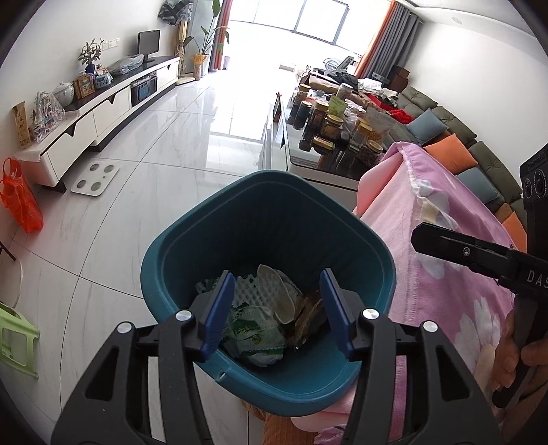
**Is the surface at [157, 248] in front of the surface at [415, 154], as seen from the camera? Reply YES or NO.**
YES

**Is the surface at [401, 97] in front of the surface at [174, 55], as seen from the camera? Reply YES or NO.**
NO

**Is the surface at [177, 134] in front of the surface at [251, 107], as seen from the camera? Reply YES or NO.**
YES

**So how far away from us is the surface at [240, 124] in this picture? Round it.**
around 1.6 meters

**Checking: how far is the surface at [240, 124] from the surface at [251, 107]? Round it.**
around 0.5 meters

**How distant is the surface at [157, 248] from the surface at [174, 55]? Round it.**
around 3.0 meters

